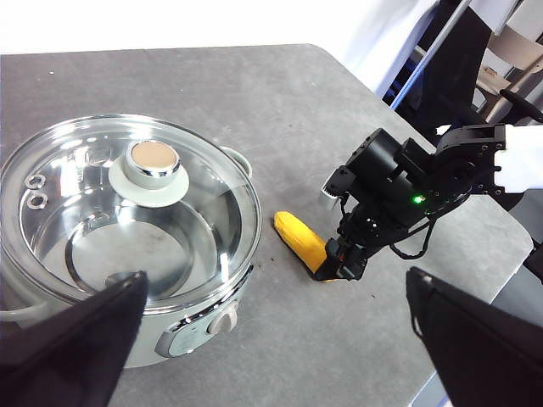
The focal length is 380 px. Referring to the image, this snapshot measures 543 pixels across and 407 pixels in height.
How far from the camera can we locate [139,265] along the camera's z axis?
0.456m

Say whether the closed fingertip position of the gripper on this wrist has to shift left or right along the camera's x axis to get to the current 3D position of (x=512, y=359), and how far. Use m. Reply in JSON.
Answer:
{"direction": "right", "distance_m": 0.050}

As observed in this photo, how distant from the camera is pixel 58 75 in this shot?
0.647m

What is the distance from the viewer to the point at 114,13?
700mm

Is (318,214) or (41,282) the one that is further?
(318,214)

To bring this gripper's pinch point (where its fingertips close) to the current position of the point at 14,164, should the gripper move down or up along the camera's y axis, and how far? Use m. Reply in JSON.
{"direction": "up", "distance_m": 0.063}

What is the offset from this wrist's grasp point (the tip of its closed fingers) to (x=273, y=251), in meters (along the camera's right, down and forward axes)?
(-0.006, 0.044, 0.441)

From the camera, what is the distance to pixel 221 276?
0.358m

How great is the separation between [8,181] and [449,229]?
720mm

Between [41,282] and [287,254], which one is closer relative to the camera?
[41,282]

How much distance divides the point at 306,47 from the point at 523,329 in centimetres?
112.6

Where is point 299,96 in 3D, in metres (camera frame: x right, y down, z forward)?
(0.052, -0.255, 0.908)

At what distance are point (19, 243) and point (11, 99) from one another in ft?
1.246

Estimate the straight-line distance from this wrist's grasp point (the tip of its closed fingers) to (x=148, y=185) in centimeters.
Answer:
23.9

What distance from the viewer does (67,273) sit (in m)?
0.399

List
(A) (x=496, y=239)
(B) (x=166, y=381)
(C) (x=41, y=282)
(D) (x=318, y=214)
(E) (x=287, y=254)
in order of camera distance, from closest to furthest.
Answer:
1. (C) (x=41, y=282)
2. (B) (x=166, y=381)
3. (E) (x=287, y=254)
4. (D) (x=318, y=214)
5. (A) (x=496, y=239)

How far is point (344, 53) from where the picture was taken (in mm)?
1318

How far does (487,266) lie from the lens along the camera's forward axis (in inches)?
28.76

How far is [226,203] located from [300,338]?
199 millimetres

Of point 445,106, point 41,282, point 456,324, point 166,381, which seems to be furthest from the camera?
point 445,106

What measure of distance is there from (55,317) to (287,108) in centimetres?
79.7

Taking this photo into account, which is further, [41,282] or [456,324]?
[41,282]

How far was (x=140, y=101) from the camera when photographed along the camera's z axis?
682 millimetres

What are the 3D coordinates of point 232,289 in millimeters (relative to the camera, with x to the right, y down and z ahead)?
(-43, 81, 365)

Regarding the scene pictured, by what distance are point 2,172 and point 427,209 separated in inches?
15.95

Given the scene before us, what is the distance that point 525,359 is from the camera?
0.079 m

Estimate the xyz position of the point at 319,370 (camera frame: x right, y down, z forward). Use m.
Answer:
(0.051, 0.204, 0.473)
